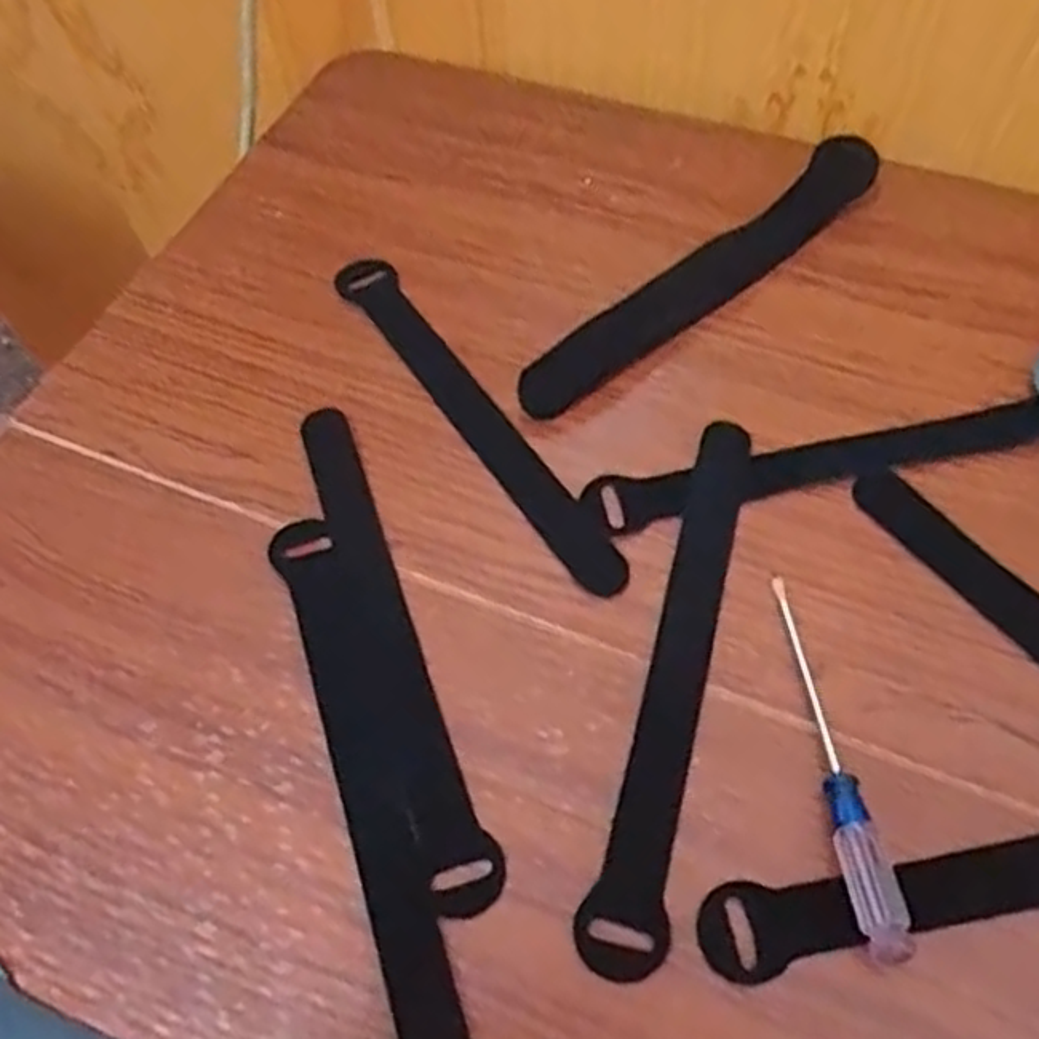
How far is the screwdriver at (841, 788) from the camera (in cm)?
30.2
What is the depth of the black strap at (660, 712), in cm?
32.5
